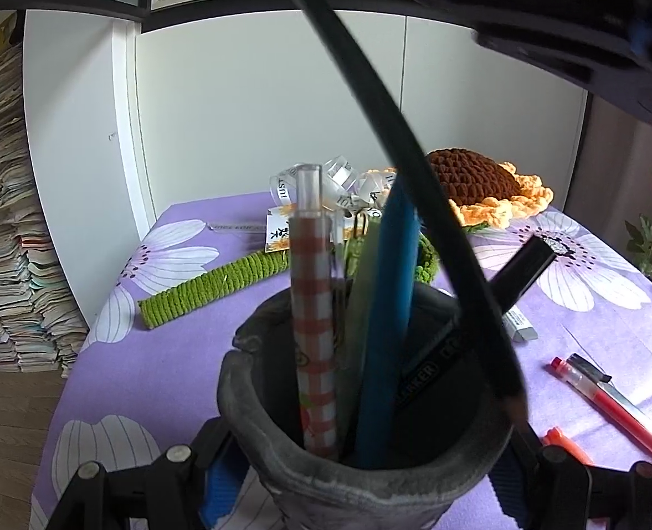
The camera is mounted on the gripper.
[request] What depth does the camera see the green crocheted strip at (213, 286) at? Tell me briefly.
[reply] About 9.9 inches from the camera.
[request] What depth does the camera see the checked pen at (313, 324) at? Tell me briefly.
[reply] About 2.9 inches from the camera.
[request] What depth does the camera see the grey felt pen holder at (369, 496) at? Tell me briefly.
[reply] About 1.9 inches from the camera.
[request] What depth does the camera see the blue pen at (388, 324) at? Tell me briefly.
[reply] About 3.1 inches from the camera.
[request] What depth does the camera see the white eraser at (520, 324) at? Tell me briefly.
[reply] About 8.3 inches from the camera.
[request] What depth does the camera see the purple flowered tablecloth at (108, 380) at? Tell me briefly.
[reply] About 7.4 inches from the camera.
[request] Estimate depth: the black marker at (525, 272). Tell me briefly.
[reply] Maybe 2.7 inches.
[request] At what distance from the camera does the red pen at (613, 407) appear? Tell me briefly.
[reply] The camera is 5.5 inches from the red pen at (613, 407).
